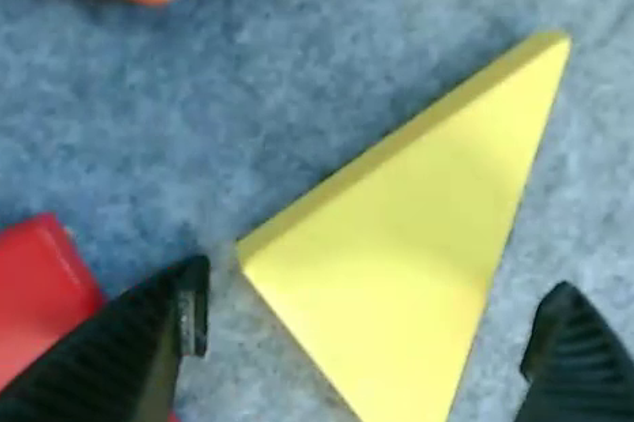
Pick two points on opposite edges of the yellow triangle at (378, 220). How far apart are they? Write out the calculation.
True span ≈ 3.9 cm
Edges: (305, 196), (498, 261)
Span in the image = sqrt((498 - 305)^2 + (261 - 196)^2) = 204 px
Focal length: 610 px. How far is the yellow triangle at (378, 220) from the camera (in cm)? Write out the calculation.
Depth = focal length * true span / span in the image = 610 * 3.9 / 204 = 11.7 cm
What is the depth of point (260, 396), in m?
0.126
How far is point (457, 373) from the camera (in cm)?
12.2
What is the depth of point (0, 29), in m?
0.098
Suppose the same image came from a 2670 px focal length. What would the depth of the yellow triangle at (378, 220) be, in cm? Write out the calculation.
Depth = focal length * true span / span in the image = 2670 * 3.9 / 204 = 51.0 cm
